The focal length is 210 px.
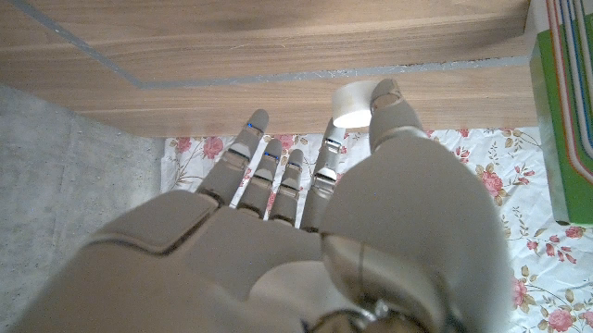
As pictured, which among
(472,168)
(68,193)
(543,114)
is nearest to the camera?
(543,114)

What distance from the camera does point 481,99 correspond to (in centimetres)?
38.2

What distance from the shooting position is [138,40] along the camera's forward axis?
0.796ft

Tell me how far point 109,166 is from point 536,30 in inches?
30.19

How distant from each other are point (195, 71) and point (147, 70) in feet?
0.226

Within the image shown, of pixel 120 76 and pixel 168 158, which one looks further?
pixel 168 158

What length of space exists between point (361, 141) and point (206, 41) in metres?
0.421

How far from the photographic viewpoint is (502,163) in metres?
0.525

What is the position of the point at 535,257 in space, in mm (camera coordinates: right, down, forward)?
(562, 187, 492)

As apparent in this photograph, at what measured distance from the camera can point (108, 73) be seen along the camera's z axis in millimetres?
304

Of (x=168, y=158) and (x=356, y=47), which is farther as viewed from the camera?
(x=168, y=158)

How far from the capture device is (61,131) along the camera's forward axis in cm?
41.3

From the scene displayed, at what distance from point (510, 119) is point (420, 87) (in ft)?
1.039

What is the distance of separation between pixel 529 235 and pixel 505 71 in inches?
16.71

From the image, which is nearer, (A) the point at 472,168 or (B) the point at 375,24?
(B) the point at 375,24

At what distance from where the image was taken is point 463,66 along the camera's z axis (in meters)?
0.291

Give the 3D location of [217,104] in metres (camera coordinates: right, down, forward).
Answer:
(-0.159, -0.123, 0.394)

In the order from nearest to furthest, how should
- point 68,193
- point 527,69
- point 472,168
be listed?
point 527,69
point 68,193
point 472,168

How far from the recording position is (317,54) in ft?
0.873

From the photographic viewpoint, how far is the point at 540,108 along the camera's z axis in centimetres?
20.2

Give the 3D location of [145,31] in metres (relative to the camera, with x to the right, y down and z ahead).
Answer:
(-0.175, -0.148, 0.232)

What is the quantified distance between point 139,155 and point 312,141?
493mm

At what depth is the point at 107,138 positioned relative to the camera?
49.9cm
